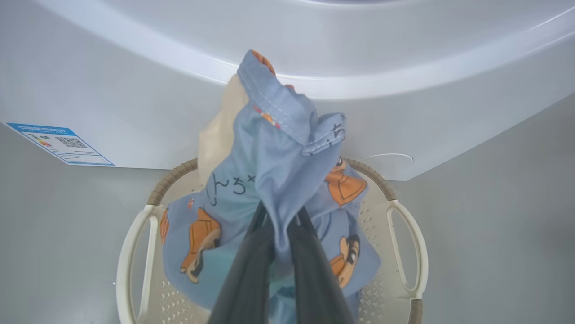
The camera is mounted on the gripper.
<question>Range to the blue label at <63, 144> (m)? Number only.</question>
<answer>0.254</answer>
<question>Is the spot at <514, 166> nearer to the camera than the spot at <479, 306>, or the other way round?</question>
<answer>spot at <479, 306></answer>
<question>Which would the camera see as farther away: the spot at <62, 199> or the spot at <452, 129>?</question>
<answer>spot at <62, 199></answer>
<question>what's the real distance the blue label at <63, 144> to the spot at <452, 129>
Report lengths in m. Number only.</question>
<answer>0.463</answer>
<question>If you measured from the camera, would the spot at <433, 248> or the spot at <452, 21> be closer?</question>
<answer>spot at <452, 21></answer>
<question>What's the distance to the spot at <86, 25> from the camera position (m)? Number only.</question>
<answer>0.130</answer>
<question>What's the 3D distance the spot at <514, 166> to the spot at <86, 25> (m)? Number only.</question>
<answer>0.790</answer>
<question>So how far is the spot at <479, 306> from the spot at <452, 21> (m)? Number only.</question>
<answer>0.466</answer>
